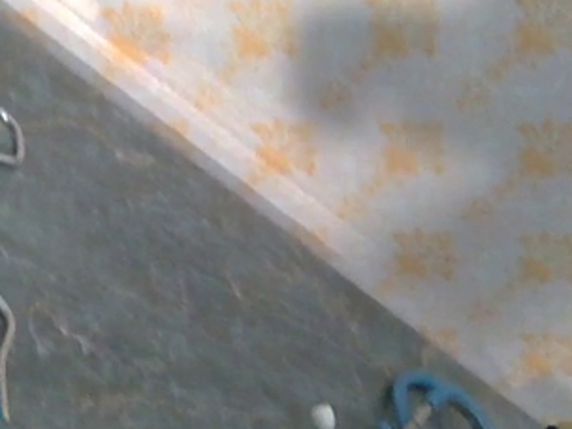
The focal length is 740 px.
The point at [70, 341] is at a depth of 13.7 in.
Along the camera's viewing axis, the point at [503, 57] is 21.0 in out.
Seen from the camera, the point at [46, 142] lies at a depth of 17.2 in.
The point at [70, 341] and the point at [46, 142] sit about 5.7 in from each other.
Measured from the camera, the point at [59, 168] is 16.9 in away.
The depth of the point at [217, 283] is 18.2 in.
